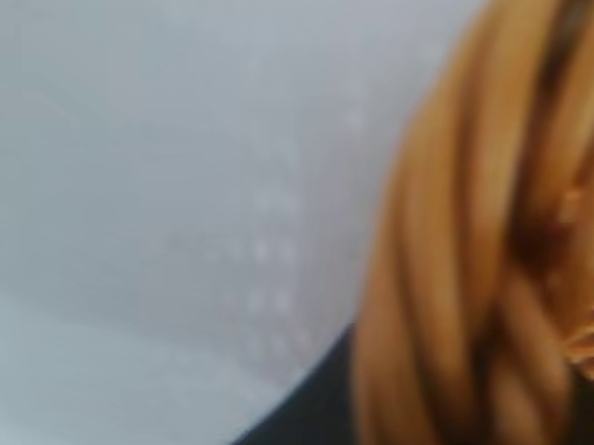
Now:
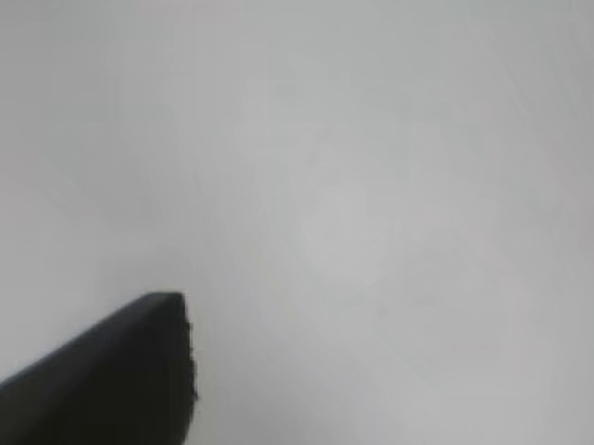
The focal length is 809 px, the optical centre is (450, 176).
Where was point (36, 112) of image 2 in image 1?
out of view
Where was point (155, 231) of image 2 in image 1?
out of view
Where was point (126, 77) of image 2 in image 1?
out of view
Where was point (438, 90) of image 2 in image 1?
out of view
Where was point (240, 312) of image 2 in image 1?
out of view
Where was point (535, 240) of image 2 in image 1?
out of view
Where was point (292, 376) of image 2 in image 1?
out of view
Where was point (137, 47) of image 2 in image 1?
out of view
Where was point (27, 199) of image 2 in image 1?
out of view
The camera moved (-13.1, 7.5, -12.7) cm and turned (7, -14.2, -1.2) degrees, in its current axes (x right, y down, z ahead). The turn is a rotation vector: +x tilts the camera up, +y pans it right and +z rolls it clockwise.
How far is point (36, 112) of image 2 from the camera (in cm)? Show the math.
In image 1: out of view, so can't triangulate
Depth ≈ 29.7 cm
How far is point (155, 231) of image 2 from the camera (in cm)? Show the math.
In image 1: out of view, so can't triangulate
Depth ≈ 31.0 cm
